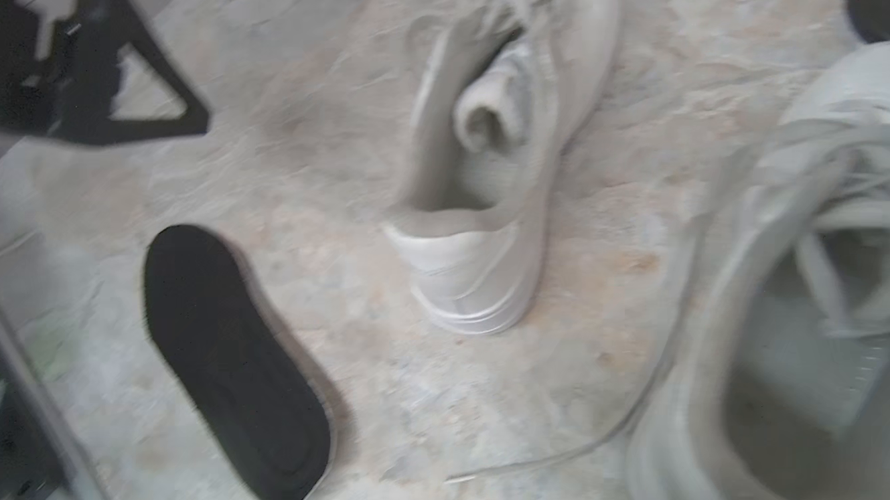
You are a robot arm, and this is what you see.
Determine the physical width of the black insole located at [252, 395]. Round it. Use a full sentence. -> From the image, the width of the black insole located at [252, 395] is estimated at 7 cm.
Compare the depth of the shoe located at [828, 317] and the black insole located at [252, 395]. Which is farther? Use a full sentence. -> Of the shoe located at [828, 317] and the black insole located at [252, 395], the one with the larger depth is the black insole.
